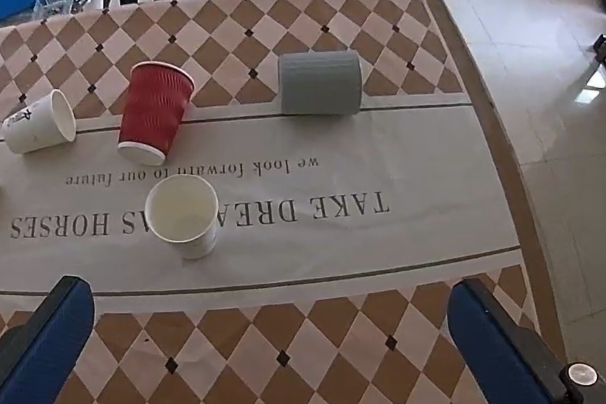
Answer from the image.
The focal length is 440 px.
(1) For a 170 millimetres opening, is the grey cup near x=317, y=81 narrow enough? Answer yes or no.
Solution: Yes.
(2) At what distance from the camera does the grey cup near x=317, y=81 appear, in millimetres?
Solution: 531 millimetres.
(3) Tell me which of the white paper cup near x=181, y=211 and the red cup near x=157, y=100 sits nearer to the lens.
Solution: The white paper cup.
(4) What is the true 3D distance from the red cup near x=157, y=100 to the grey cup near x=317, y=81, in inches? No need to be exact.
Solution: 8 inches.
